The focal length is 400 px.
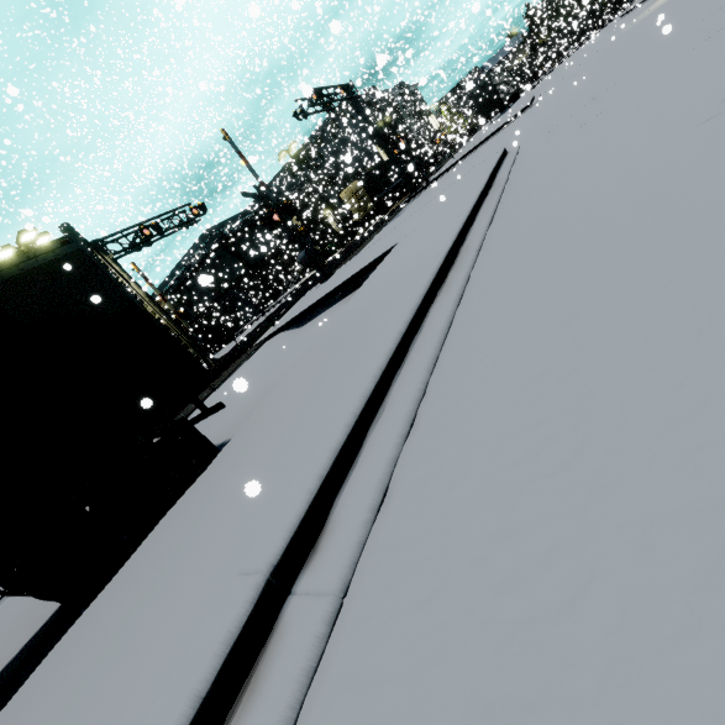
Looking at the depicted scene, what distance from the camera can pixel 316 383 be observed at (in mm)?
4798

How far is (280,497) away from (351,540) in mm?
761

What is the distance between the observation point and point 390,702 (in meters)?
1.48

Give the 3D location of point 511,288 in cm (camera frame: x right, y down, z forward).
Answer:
(148, -73, 386)

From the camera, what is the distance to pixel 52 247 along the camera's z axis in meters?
5.69

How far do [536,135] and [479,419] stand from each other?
13.1m

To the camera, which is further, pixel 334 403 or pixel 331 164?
pixel 331 164

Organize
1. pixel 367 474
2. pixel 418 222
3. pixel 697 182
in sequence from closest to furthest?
pixel 367 474
pixel 697 182
pixel 418 222

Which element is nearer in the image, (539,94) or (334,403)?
(334,403)

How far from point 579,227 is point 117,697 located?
5146mm

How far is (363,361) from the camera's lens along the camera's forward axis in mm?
4237

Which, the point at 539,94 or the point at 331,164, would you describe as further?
the point at 331,164

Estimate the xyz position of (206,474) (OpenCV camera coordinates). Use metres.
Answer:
(-1.88, 1.37, 4.82)

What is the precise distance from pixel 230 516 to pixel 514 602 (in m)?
2.48

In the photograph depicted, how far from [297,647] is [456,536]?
0.95 metres

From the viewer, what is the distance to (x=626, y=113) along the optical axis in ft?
21.7

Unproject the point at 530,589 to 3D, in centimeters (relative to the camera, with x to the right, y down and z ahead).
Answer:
(64, 86, 145)

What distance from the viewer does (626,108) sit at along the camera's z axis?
22.7ft

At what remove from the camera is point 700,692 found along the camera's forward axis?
960 mm

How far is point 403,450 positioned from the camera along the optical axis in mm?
2826

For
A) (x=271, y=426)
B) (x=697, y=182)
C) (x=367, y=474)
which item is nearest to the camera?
(x=367, y=474)

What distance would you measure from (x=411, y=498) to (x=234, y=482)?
7.32 feet

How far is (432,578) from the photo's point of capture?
1799 millimetres
